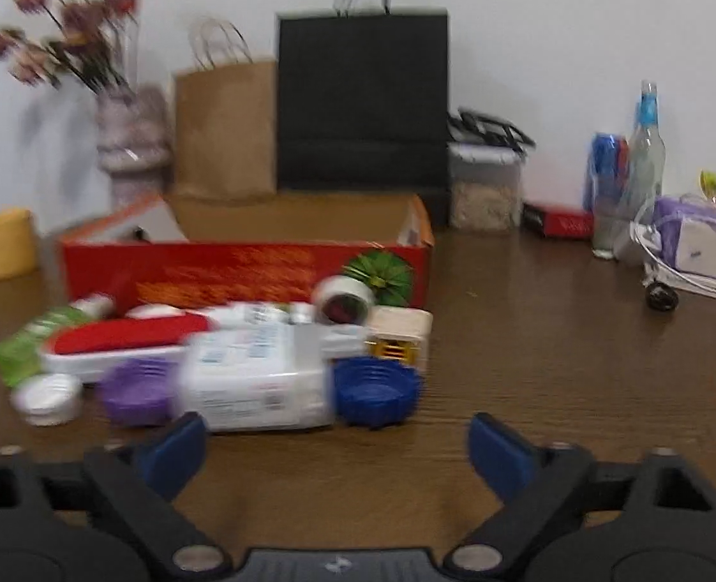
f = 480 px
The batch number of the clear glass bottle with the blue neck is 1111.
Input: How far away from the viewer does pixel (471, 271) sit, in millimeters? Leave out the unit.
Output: 521
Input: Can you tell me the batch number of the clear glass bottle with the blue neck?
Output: The batch number of that bottle is 1111.
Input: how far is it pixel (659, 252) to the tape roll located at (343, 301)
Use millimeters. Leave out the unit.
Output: 434
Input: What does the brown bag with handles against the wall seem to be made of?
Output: The brown bag seems to be made of paper.
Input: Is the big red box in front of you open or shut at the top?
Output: The big red box is open at the top.
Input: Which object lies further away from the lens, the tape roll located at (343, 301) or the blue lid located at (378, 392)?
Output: tape roll
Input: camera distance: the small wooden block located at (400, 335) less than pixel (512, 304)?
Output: Yes
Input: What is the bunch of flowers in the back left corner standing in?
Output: The flowers are standing in a vase.
